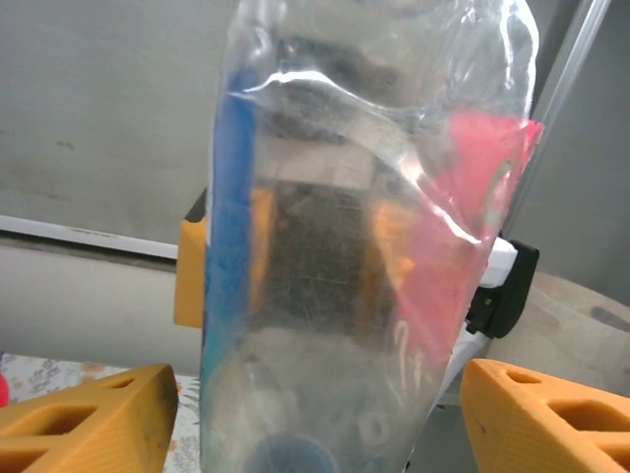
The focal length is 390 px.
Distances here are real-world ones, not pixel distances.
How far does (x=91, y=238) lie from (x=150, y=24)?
39.8cm

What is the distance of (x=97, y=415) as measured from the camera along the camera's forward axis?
6.7 centimetres

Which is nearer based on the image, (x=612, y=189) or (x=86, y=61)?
(x=86, y=61)

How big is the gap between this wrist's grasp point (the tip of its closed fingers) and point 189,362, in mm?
862

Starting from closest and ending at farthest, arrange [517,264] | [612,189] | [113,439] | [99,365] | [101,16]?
[113,439], [517,264], [101,16], [99,365], [612,189]

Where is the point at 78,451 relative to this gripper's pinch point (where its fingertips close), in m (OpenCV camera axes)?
(-0.037, -0.002, -0.035)

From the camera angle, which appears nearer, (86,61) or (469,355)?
(469,355)

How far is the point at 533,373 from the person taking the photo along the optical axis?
0.266 ft

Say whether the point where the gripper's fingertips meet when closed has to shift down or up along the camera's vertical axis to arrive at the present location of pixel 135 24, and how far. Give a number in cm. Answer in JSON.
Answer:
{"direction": "up", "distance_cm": 38.1}

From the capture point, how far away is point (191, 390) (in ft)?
2.30

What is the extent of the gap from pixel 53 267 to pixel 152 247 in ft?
0.68

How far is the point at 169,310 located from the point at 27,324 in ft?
0.95

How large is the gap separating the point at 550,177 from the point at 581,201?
0.10m

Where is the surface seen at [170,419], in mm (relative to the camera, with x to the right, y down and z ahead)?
(-33, 44, 92)

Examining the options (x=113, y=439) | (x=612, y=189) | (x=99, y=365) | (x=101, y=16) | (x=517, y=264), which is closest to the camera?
(x=113, y=439)

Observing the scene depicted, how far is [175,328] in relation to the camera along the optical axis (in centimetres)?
84.5

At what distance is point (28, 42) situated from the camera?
61.5cm

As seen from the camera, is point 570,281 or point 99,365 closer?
point 99,365

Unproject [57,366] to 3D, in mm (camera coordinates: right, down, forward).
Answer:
(-446, 228, 676)

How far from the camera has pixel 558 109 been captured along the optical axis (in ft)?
2.29

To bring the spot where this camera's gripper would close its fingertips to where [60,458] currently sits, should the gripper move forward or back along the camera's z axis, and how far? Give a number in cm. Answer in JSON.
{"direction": "back", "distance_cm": 3.8}

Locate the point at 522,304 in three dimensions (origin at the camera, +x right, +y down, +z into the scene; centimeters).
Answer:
(25.0, 8.0, 45.6)

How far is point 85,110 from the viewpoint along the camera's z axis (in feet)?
2.16

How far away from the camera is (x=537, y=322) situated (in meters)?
0.73

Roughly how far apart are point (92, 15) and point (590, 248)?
3.562 ft

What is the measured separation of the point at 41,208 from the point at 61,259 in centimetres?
11.1

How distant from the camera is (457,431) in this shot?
76.3 cm
